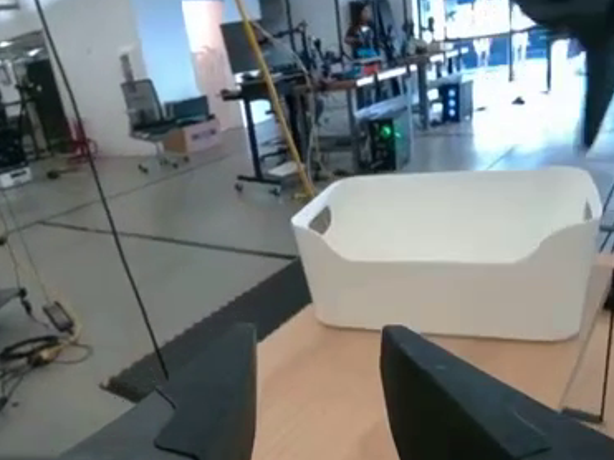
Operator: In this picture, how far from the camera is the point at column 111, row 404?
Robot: 202 cm.
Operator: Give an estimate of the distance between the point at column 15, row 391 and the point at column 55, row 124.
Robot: 394 cm.
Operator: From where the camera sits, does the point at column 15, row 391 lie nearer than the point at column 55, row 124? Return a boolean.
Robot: True
